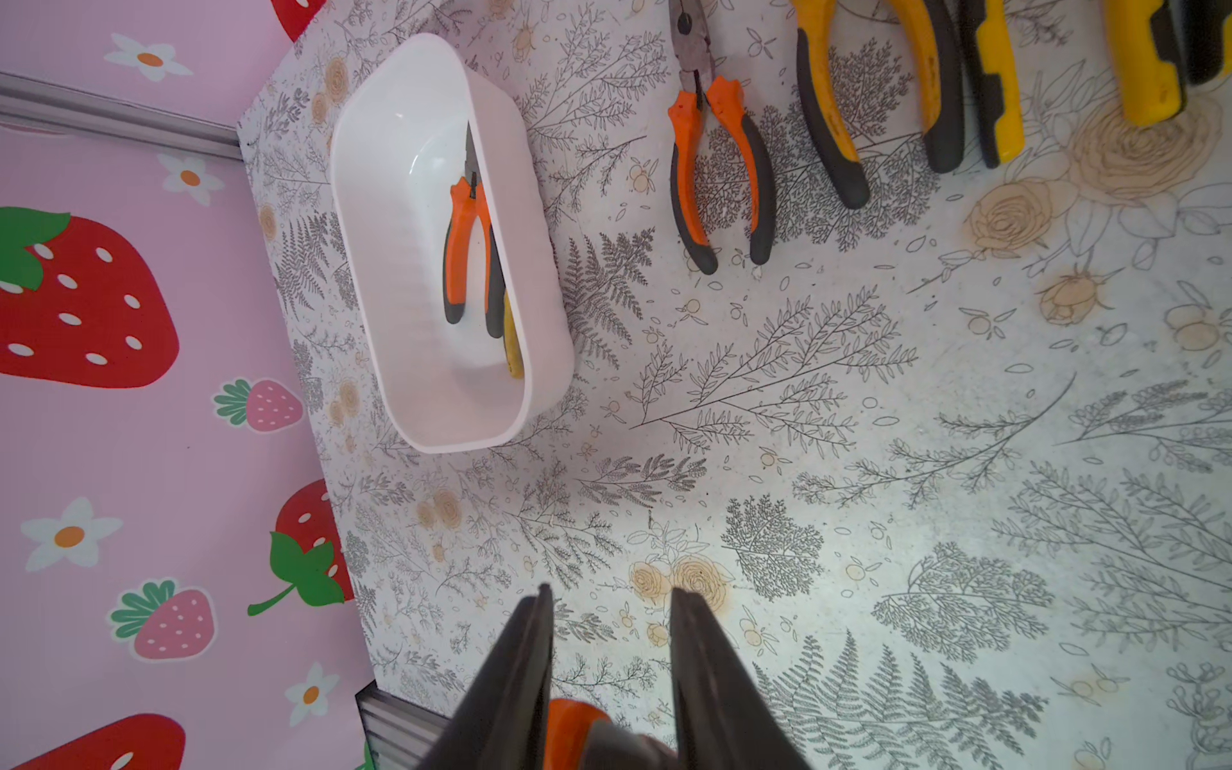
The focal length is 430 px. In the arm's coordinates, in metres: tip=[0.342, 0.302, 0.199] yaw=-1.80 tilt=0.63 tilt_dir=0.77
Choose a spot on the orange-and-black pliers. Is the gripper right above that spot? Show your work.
Orange-and-black pliers: pixel (703, 89)
Spot straight below the gripper: (777, 430)
Gap right in the image ≈ -0.044 m
Gap up in the image ≈ 0.176 m
Image right, in the arm's axes = (cos(yaw), sin(yaw)) = (cos(-1.80), sin(-1.80)) = (-0.227, -0.974)
Image up, in the arm's axes = (-sin(yaw), cos(yaw)) = (0.974, -0.227)
Move = gap right × image right + gap up × image up = -0.044 × (-0.227, -0.974) + 0.176 × (0.974, -0.227) = (0.181, 0.003) m
Goal = tip + move = (0.342, 0.302) + (0.181, 0.003) = (0.523, 0.305) m
Distance to move = √(0.181² + 0.003²) = 0.181 m
Lined up (within 0.02 m)? 0.181 ≥ 0.02, so no
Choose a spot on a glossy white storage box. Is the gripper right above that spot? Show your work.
Glossy white storage box: pixel (455, 402)
Spot straight below the gripper: (777, 430)
Gap right in the image ≈ -0.255 m
Gap up in the image ≈ -0.008 m, after correcting for the viewing angle (in raw pixels, the point is above the landing spot)
Image right, in the arm's axes = (cos(yaw), sin(yaw)) = (cos(-1.80), sin(-1.80)) = (-0.227, -0.974)
Image up, in the arm's axes = (-sin(yaw), cos(yaw)) = (0.974, -0.227)
Move = gap right × image right + gap up × image up = -0.255 × (-0.227, -0.974) + (-0.008) × (0.974, -0.227) = (0.050, 0.250) m
Goal = tip + move = (0.342, 0.302) + (0.050, 0.250) = (0.392, 0.552) m
Distance to move = √(0.050² + 0.250²) = 0.255 m
Lined up (within 0.02 m)? 0.255 ≥ 0.02, so no
